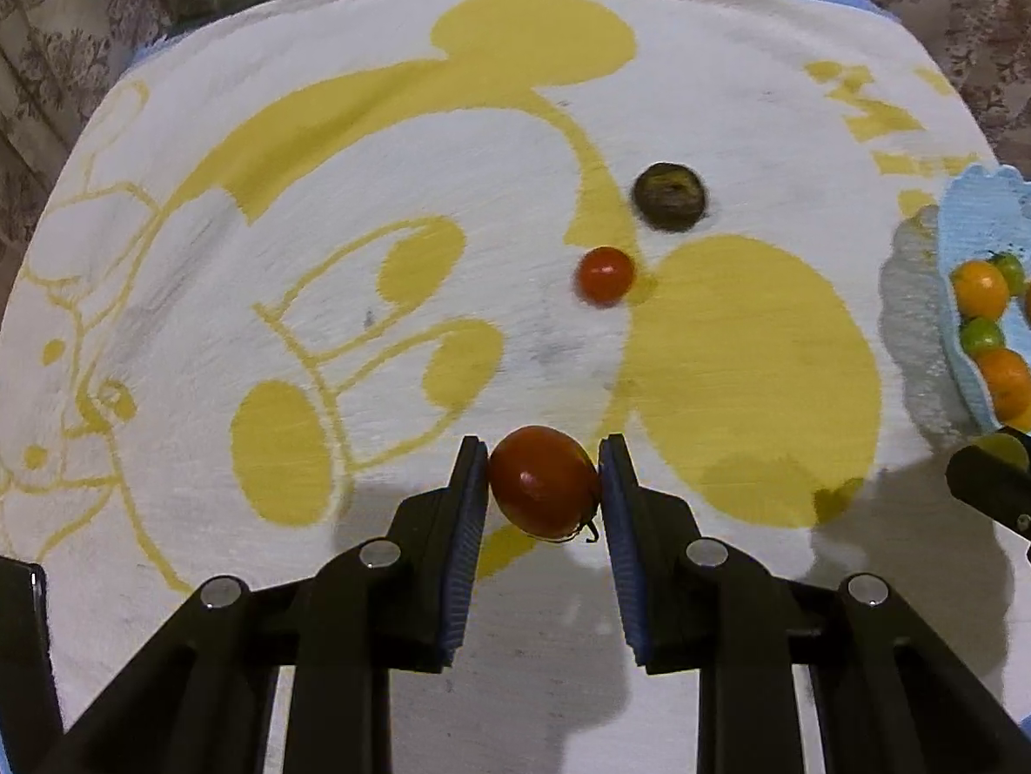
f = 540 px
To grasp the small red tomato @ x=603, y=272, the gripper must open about 28 mm.
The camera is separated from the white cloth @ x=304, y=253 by 274 mm.
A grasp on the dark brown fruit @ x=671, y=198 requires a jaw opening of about 39 mm.
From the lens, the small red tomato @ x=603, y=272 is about 250 mm away.
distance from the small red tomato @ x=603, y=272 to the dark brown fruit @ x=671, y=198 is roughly 60 mm
